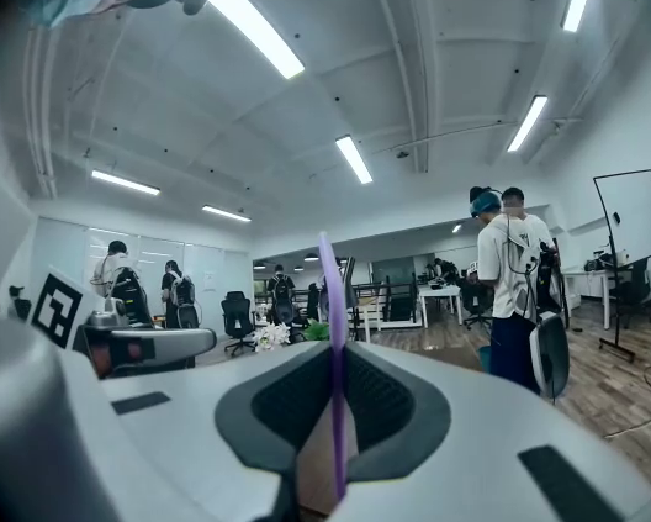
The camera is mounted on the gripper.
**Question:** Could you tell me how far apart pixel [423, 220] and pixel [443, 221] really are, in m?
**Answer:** 0.4 m

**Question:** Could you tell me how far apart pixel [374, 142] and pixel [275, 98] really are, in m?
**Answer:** 1.8 m

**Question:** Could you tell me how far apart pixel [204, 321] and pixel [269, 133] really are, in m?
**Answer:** 4.4 m

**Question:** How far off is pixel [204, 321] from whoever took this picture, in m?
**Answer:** 4.1 m

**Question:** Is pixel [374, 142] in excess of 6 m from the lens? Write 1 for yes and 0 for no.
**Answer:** 0

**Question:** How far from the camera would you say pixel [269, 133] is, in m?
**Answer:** 2.8 m

